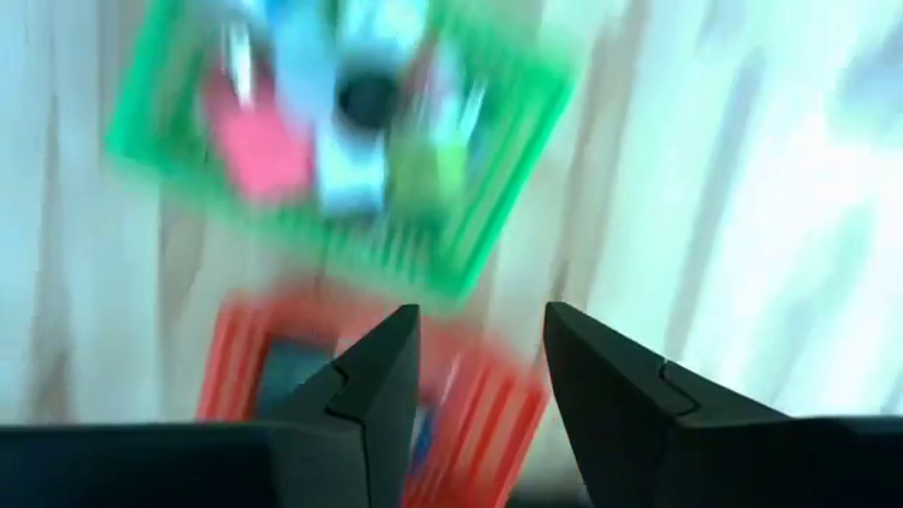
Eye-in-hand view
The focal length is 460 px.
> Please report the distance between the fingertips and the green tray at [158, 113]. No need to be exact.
18 cm
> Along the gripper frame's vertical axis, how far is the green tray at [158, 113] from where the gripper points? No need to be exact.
up: 4 cm
